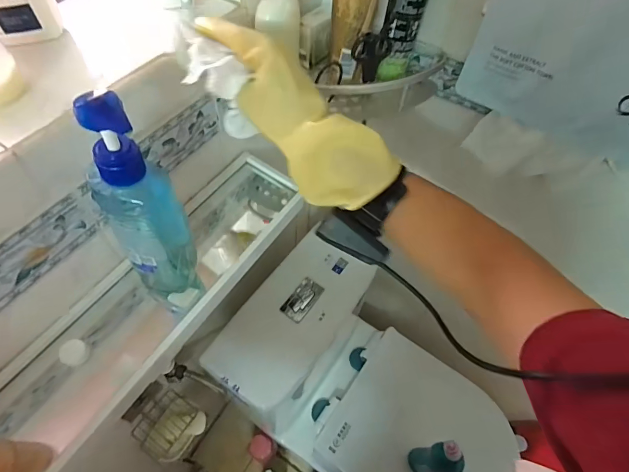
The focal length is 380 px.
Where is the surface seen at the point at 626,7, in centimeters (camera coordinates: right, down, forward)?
(27.8, -20.3, 33.4)

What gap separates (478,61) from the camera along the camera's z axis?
1.398ft

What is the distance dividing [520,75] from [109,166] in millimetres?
416

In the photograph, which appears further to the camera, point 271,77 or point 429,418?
point 429,418

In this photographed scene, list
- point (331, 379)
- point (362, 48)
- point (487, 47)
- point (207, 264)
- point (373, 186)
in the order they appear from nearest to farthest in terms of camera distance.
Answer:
point (373, 186) → point (487, 47) → point (362, 48) → point (207, 264) → point (331, 379)

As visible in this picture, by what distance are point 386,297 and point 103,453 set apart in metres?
1.055

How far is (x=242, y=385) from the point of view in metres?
0.627

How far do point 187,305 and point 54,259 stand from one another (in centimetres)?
14.6

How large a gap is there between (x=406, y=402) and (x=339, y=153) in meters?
0.777

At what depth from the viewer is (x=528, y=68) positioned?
0.398m

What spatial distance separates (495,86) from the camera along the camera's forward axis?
1.403ft

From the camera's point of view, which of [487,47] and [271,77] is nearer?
[271,77]

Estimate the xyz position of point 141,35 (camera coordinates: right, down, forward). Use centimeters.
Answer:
(-24.5, -28.3, 53.0)

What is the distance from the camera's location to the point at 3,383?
15.51 inches

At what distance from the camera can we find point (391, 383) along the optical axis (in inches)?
37.33

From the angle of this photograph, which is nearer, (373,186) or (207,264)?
(373,186)

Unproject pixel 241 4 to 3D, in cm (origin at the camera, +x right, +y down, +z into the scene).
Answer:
(-8.8, -28.0, 45.3)

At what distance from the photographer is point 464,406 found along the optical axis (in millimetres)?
846

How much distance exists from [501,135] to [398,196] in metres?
0.222

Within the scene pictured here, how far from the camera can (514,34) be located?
390 millimetres

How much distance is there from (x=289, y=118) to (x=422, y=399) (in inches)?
31.25

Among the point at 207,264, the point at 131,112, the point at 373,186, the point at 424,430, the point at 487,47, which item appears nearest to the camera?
the point at 373,186

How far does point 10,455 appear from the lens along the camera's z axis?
358 mm
